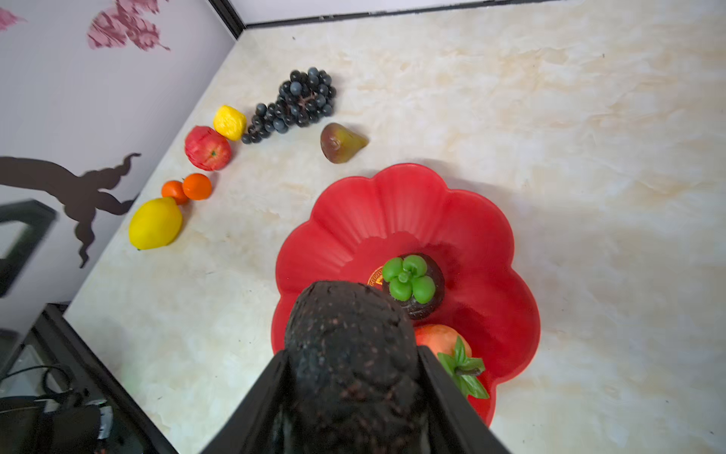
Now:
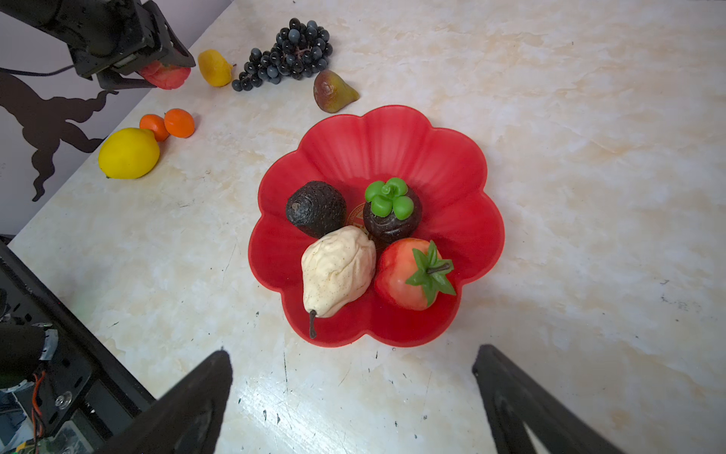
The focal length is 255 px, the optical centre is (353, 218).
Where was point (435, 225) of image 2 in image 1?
[461, 292]
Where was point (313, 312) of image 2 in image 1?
hidden
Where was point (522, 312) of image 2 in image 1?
[567, 397]
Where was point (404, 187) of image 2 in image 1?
[422, 266]
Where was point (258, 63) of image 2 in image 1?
[264, 117]
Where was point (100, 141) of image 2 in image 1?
[130, 204]
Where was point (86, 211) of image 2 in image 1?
[123, 280]
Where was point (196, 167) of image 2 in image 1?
[216, 230]
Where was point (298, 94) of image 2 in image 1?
[306, 143]
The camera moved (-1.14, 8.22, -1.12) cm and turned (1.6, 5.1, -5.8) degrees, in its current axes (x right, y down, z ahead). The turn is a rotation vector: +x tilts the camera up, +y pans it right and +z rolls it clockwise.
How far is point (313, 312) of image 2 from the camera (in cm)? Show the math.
Match in image 1: hidden, so can't triangulate
Depth by eye ≈ 21.0 cm
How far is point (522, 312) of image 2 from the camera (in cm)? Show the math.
Match in image 1: (567, 397)
Lens distortion: small, but non-square pixels can throw off triangulation
Depth by eye ≈ 23.7 cm
